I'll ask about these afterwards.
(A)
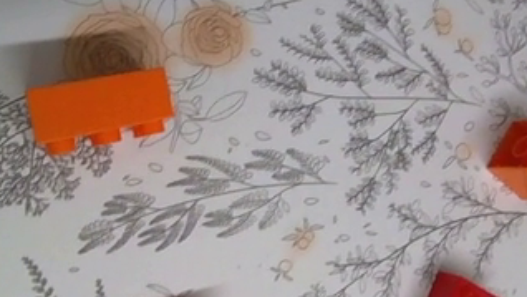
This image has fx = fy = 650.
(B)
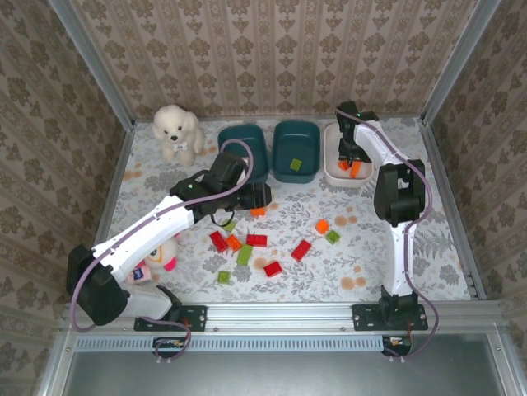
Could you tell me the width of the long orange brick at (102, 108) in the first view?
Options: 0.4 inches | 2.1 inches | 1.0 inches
1.0 inches
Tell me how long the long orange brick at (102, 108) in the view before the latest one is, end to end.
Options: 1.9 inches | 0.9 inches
1.9 inches
